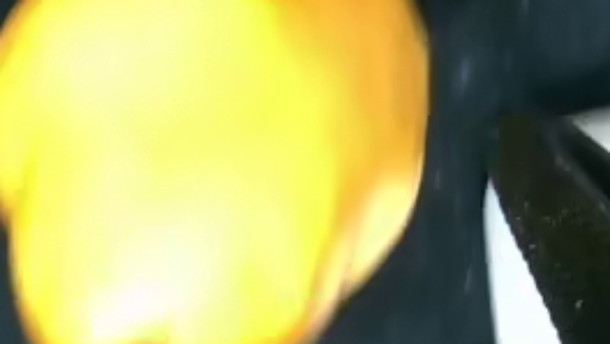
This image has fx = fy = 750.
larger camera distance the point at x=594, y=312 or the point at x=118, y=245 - the point at x=594, y=312
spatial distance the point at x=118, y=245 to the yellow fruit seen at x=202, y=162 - 0.013 meters
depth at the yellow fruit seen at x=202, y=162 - 0.082 meters
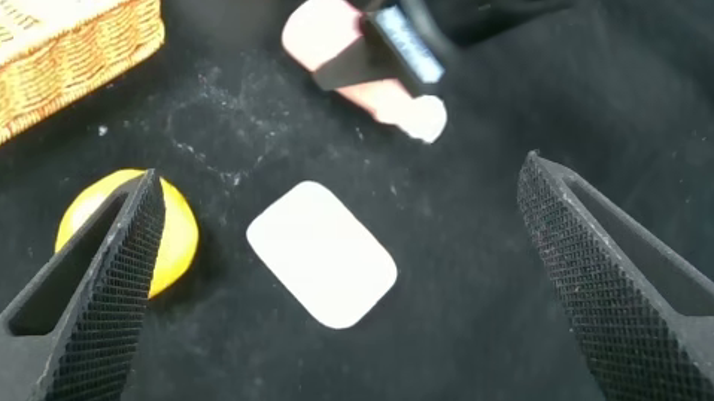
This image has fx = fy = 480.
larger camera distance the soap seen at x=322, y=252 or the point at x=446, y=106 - the point at x=446, y=106
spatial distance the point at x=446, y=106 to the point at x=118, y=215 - 0.338 meters
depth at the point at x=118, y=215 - 0.094 meters
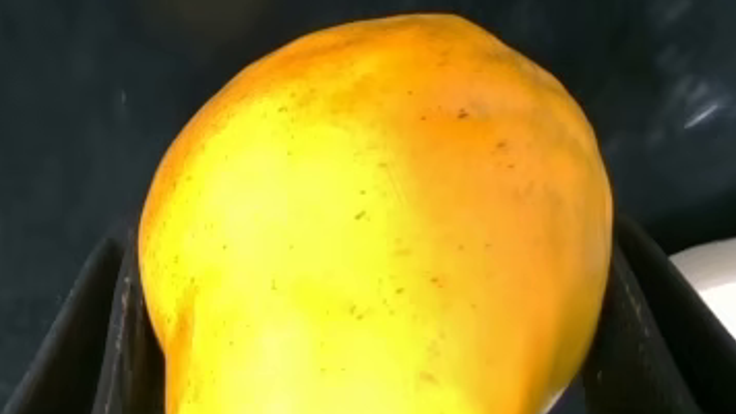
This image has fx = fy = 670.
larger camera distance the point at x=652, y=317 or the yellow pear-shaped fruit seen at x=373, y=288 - the point at x=652, y=317
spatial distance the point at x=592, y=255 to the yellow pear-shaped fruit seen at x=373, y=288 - 0.034 meters
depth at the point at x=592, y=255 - 0.090 meters
